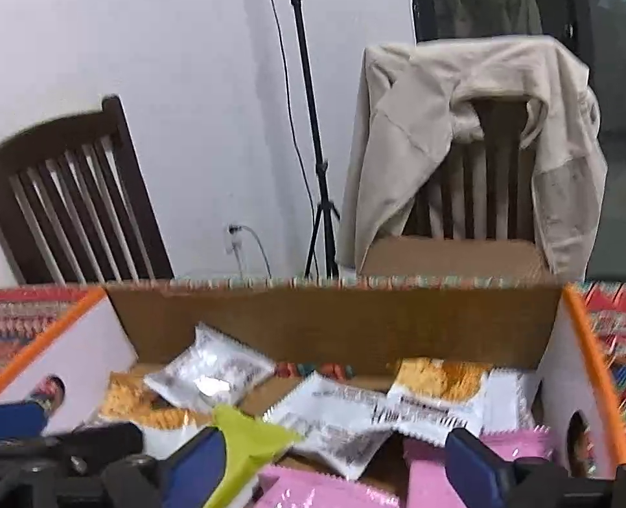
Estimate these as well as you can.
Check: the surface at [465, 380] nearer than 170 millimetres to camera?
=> no
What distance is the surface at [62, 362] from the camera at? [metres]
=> 0.296 metres or so.
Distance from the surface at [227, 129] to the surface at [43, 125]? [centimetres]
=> The distance is about 79.1 centimetres.
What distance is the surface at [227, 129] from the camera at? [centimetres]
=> It's about 153.6 centimetres away.
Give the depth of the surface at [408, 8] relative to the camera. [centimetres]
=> The surface at [408, 8] sits about 148.8 centimetres away.
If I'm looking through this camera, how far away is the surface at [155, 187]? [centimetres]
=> About 118.9 centimetres.
